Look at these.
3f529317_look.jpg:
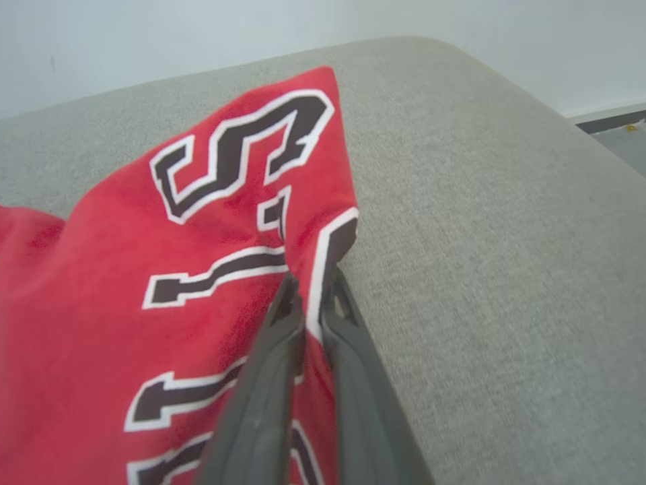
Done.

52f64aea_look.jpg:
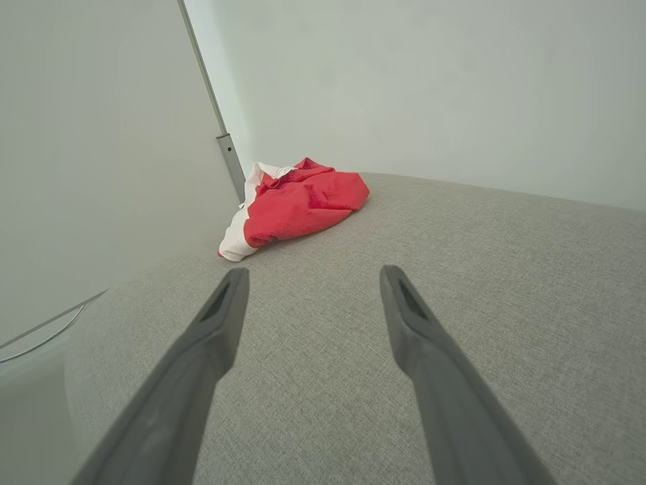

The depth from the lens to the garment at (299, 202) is 0.37 metres.
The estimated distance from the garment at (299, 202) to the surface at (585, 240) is 0.26 metres.
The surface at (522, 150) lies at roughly 0.52 metres from the camera.
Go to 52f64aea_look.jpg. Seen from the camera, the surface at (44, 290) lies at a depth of 0.81 metres.
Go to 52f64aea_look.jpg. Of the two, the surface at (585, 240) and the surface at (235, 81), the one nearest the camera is the surface at (585, 240).
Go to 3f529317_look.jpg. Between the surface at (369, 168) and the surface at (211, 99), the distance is 0.16 metres.
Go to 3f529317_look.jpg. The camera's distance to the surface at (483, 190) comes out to 0.20 metres.
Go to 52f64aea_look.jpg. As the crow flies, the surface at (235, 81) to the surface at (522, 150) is 0.86 metres.
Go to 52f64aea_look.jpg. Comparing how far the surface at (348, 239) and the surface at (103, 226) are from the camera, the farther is the surface at (103, 226).
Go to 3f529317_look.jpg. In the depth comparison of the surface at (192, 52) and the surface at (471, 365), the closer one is the surface at (471, 365).
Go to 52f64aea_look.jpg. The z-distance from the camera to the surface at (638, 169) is 0.42 metres.
